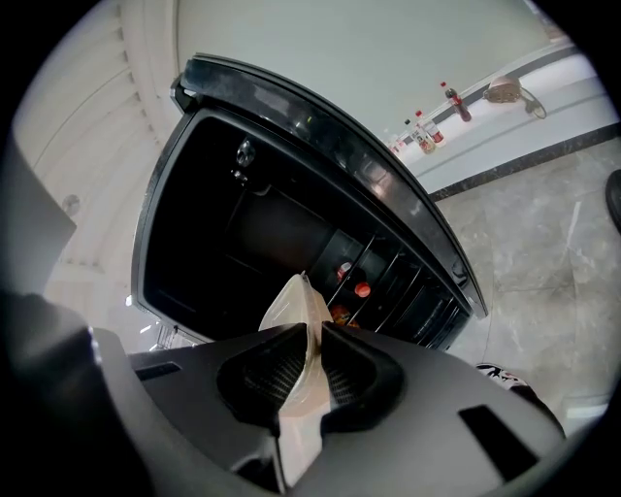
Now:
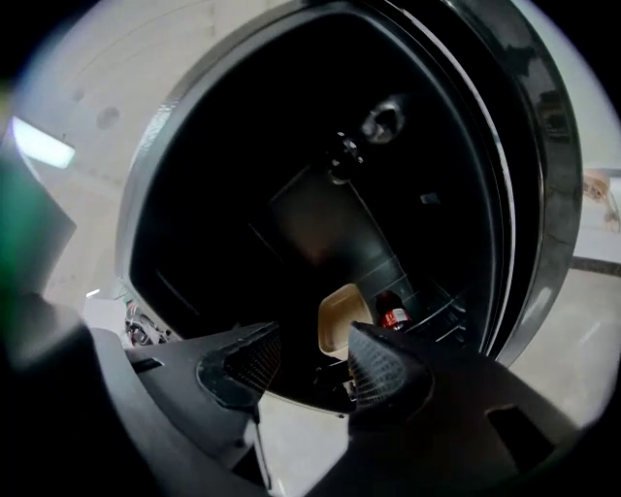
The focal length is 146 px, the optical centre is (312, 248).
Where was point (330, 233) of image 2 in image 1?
[282, 233]
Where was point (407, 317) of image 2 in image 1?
[354, 266]
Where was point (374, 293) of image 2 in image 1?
[340, 266]
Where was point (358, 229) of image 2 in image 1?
[302, 221]
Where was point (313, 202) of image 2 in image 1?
[259, 216]
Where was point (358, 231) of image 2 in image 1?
[302, 223]
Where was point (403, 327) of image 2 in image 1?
[353, 274]
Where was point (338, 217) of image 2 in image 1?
[282, 219]
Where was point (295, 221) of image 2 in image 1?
[252, 236]
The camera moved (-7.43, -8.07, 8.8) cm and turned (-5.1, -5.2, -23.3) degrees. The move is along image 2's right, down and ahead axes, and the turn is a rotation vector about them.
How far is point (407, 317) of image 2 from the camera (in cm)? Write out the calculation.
Same point in image 1: (354, 266)
Lens distortion: too large to triangulate
Estimated depth ~ 24.2 cm
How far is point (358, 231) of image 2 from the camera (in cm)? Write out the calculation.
Same point in image 1: (302, 223)
Lens distortion: small
Without the rotation = (302, 223) rotated by (5.1, 5.2, 23.3) degrees = (328, 210)
Disparity in x = 328 - 358 = -30 px
Pixels from centre = 328 - 312 = 16 px
Depth = (focal length * move right - pixels from centre * move ahead) / disparity = (146 * (-7.43) - 16 * 8.8) / (-30) = (-1084.78 - 140.8) / (-30) = -1225.58 / (-30) = 40.9 cm
